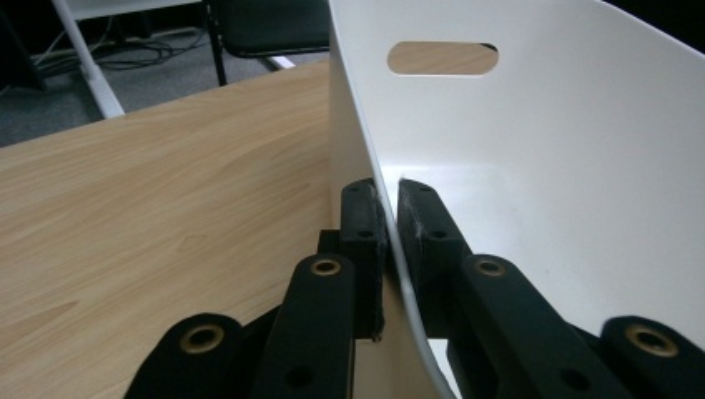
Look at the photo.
nearer item, the spot at pixel column 270, row 24 vs the spot at pixel column 37, row 276 = spot at pixel column 37, row 276
the spot at pixel column 210, row 50 depth (from camera) (mm) = 1757
camera depth of the spot at pixel column 584, row 235 (mm) = 246
3D dist the spot at pixel column 75, row 271 to the spot at pixel column 366, row 168 (mm) = 224
closer to viewer the spot at pixel column 366, row 168 vs the spot at pixel column 424, row 210 = spot at pixel column 424, row 210
the spot at pixel column 75, row 271 camera distance (mm) = 233
